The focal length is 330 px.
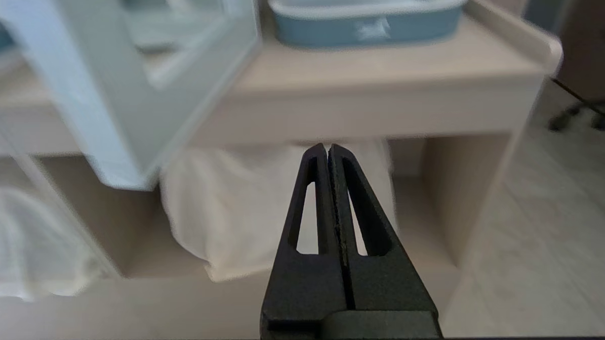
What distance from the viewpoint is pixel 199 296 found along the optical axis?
0.846m

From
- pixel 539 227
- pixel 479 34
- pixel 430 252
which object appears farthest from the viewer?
pixel 539 227

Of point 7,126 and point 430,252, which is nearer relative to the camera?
point 7,126

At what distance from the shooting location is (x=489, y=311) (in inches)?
43.37

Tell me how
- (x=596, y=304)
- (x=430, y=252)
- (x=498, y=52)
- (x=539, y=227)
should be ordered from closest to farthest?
(x=498, y=52)
(x=430, y=252)
(x=596, y=304)
(x=539, y=227)

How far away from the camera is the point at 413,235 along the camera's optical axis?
2.783 ft

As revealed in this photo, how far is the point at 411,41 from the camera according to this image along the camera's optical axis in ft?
1.778

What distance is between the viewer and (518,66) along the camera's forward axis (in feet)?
1.468

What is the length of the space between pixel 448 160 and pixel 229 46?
22.81 inches

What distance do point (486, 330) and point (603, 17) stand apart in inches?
61.14

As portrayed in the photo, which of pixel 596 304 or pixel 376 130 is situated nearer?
pixel 376 130

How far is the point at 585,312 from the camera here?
1.086 meters

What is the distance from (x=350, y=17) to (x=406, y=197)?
0.582 m

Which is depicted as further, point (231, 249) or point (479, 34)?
point (231, 249)

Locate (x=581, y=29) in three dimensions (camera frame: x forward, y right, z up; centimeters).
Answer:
(158.7, 136.7, 68.9)

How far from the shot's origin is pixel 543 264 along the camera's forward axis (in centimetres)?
121.0

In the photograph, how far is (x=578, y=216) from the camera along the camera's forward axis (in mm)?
1344

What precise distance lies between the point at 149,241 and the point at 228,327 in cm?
35.4

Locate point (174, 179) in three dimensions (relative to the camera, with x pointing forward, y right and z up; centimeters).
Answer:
(70.7, -28.1, -2.2)

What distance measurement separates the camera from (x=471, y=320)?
3.564ft

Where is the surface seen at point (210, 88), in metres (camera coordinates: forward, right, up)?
(0.402, -0.115, 0.102)

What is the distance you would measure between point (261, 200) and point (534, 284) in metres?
1.080

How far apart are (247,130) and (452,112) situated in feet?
1.032
